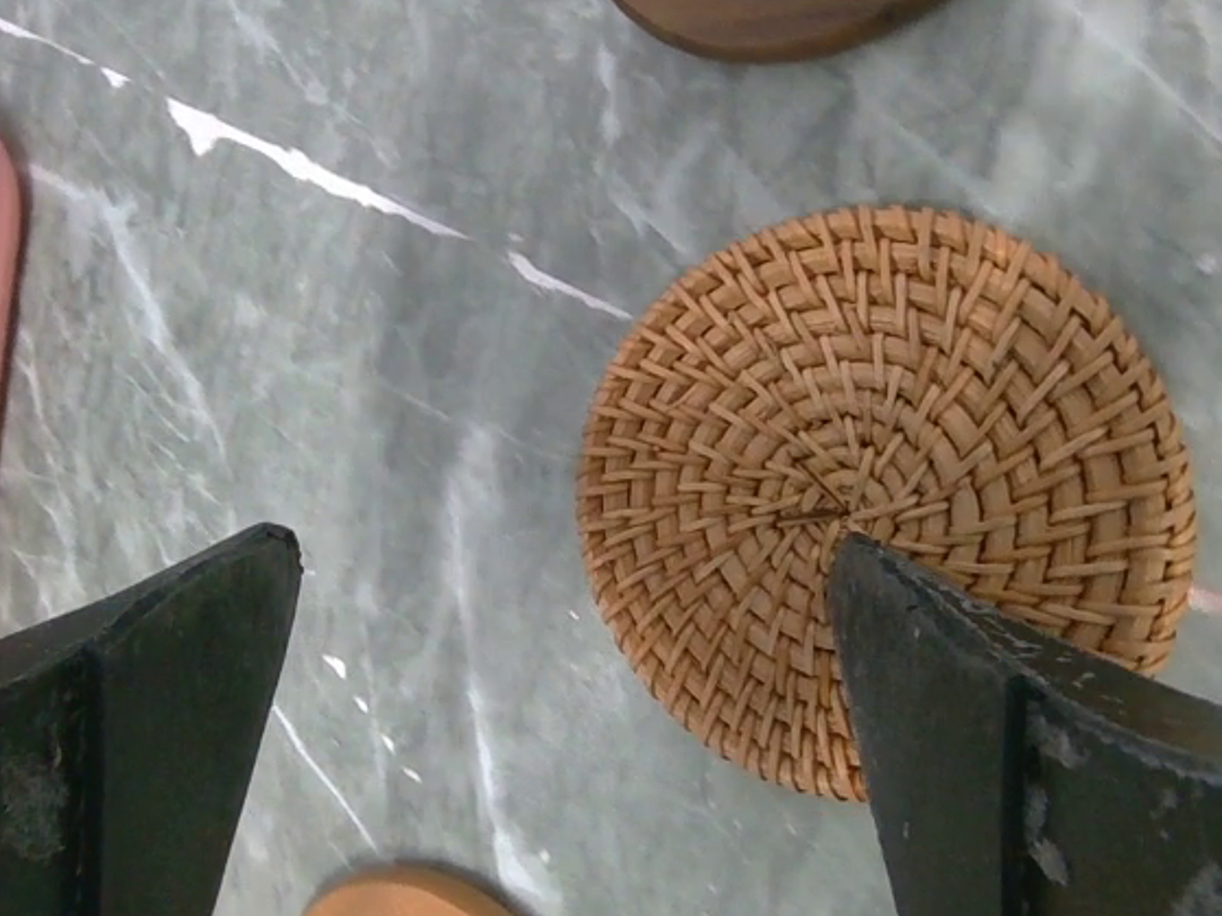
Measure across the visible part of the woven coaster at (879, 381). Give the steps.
Actual span ≈ 9.6 cm
Edges: (598, 607), (1152, 368)
Span in pixels = √((1152 - 598)² + (607 - 368)²) = 603 px
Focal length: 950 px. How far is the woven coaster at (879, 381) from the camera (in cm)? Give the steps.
Depth = focal length · actual span / span in pixels = 950 · 9.6 / 603 = 15.1 cm
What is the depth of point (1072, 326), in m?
0.13
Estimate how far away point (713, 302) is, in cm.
15.8
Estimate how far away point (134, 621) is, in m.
0.10
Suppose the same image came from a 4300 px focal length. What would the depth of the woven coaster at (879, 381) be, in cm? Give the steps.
Depth = focal length · actual span / span in pixels = 4300 · 9.6 / 603 = 68.5 cm
